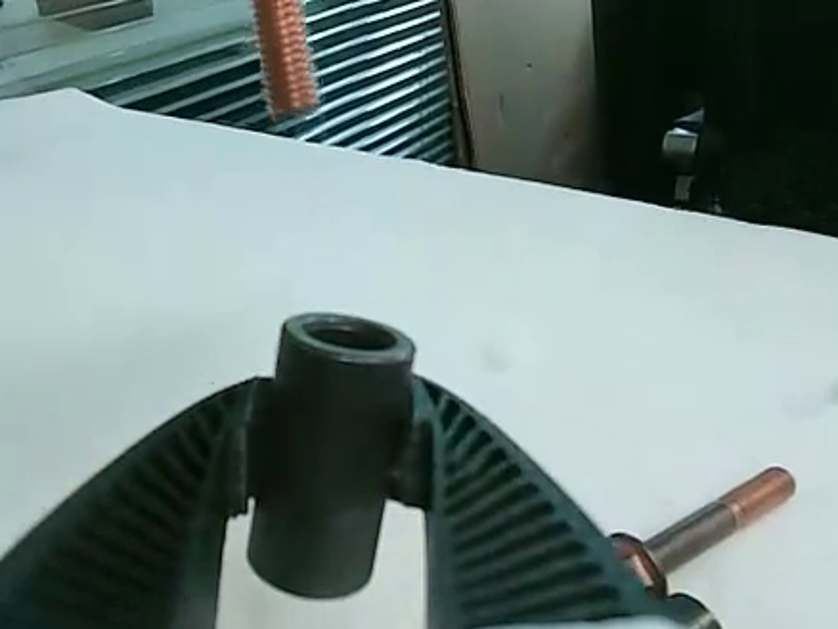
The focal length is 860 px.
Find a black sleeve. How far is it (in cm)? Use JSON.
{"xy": [328, 520], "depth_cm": 11.9}
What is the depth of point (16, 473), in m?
0.298
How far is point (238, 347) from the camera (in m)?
0.363
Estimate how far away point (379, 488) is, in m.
0.121
